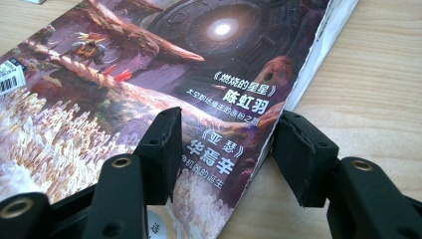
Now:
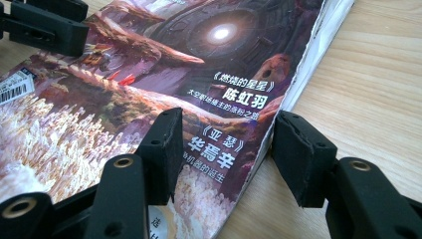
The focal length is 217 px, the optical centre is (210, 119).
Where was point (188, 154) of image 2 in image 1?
moved
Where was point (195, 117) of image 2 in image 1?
moved
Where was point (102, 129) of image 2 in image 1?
moved
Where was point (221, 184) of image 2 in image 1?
moved
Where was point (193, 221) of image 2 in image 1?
moved
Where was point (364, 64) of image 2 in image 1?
hidden
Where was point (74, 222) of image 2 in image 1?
on the gripper
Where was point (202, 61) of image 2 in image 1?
moved
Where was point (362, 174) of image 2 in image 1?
on the gripper
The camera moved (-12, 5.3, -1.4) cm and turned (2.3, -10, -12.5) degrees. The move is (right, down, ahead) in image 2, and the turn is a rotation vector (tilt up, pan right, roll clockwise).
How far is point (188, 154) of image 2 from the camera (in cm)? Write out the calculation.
In image 1: it moved, so can't triangulate
Estimated depth: about 9.2 cm
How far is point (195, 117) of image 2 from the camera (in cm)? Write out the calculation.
In image 1: it moved, so can't triangulate
Estimated depth: about 10.1 cm
